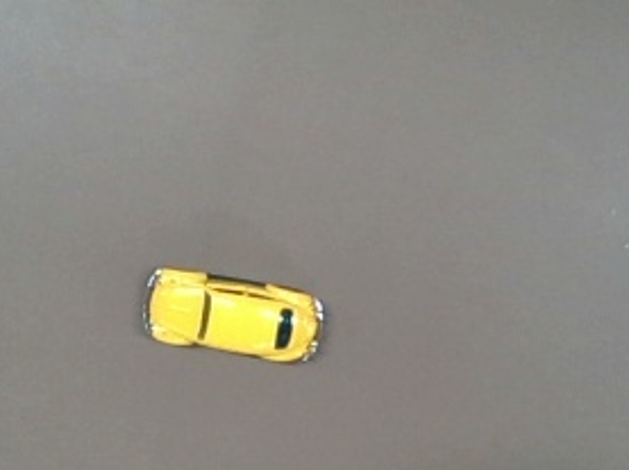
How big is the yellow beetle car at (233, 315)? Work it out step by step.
True size ≈ 11.1 cm
Edges: (147, 301), (322, 330)
Size in pixels = √((322 − 147)² + (330 − 301)²) = 177 px
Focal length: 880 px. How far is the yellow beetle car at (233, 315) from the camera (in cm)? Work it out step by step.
Distance = focal length × true size ÷ size in pixels = 880 × 11.1 ÷ 177 = 55.2 cm
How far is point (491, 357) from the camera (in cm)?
56.6
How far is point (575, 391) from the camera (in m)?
0.565
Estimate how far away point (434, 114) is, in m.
0.551
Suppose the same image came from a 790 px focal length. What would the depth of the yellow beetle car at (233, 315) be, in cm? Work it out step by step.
Distance = focal length × true size ÷ size in pixels = 790 × 11.1 ÷ 177 = 49.5 cm
